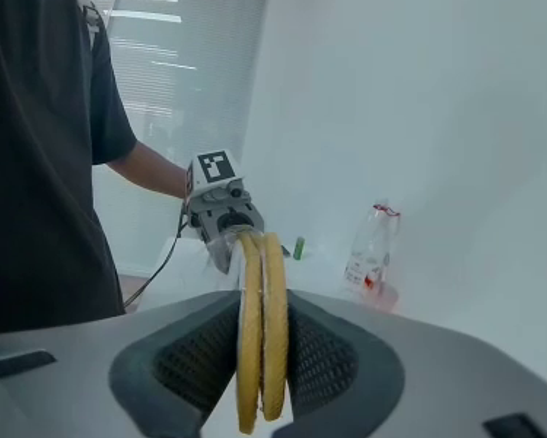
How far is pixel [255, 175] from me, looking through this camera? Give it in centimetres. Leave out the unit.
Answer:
152.0
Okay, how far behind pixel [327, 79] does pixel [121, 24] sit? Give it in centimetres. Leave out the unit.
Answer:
15.4
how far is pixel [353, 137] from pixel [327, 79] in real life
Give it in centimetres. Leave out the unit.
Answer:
34.8
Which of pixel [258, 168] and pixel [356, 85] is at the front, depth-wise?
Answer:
pixel [356, 85]
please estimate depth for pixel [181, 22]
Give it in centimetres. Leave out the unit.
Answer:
107.3
